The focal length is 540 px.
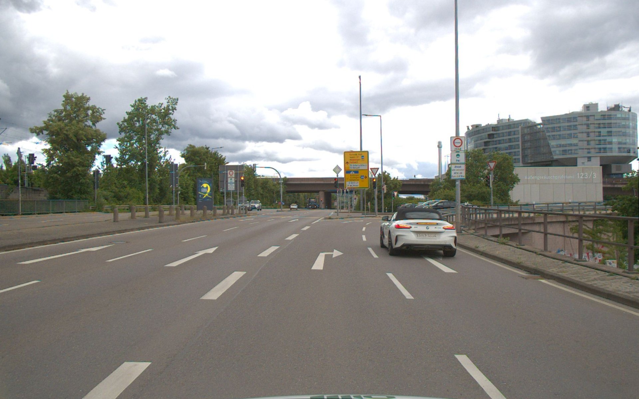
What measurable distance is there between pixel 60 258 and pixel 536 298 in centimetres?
1089

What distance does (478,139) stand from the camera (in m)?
22.2

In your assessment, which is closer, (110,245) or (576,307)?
(576,307)

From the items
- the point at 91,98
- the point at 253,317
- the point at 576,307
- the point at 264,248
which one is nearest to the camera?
the point at 253,317

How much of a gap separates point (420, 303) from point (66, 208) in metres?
40.9

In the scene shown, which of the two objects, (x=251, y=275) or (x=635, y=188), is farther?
(x=635, y=188)

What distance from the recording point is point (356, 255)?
1493 cm

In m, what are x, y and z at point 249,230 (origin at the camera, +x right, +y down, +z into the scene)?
(-3.51, 1.54, 25.00)

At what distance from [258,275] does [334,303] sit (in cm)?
304

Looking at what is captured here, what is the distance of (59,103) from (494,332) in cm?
4806

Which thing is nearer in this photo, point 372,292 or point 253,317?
point 253,317

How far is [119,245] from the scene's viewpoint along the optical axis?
54.4 ft

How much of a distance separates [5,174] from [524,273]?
73.6 metres

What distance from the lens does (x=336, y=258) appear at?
1398 cm

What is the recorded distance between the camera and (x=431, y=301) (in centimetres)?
821

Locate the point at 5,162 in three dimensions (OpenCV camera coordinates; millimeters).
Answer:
(-41424, -4164, 69717)

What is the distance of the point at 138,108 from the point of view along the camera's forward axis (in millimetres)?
63557

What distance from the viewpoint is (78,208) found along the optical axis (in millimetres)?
44869

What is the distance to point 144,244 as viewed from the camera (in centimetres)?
1696

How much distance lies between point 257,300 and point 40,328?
297 cm

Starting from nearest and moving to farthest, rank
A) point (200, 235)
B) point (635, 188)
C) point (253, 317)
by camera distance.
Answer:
point (253, 317), point (200, 235), point (635, 188)

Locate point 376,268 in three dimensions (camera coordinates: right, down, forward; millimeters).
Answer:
(1164, 1560, 12181)

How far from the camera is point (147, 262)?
1266 centimetres
